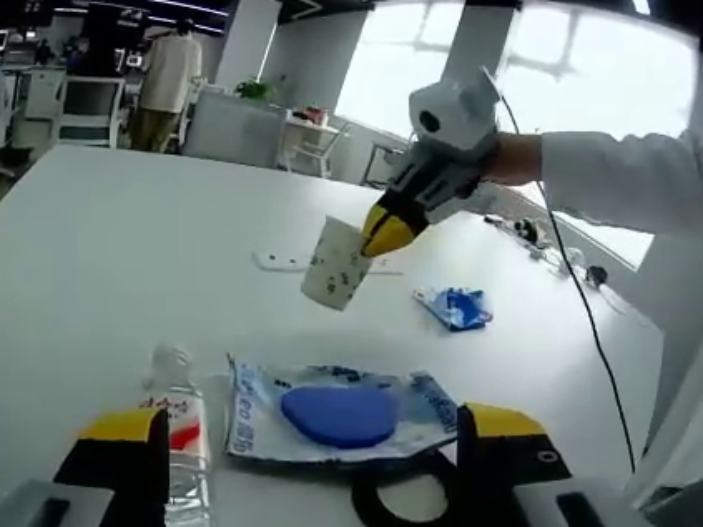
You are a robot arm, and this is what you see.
Moving straight from the camera at a steady speed, which of the paper cup or the blue packet near (x=459, y=310) would be reached sooner?
The paper cup.
If a depth cutoff kept only the closer of the paper cup and the blue packet near (x=459, y=310), would the paper cup be kept?
Yes.
If the blue packet near (x=459, y=310) and the paper cup swapped places, would the blue packet near (x=459, y=310) end up farther left in the picture?
Yes.
Which side edge of the image, left or right, would the blue packet near (x=459, y=310) reach if pushed sideways along the longest route out?
Left.
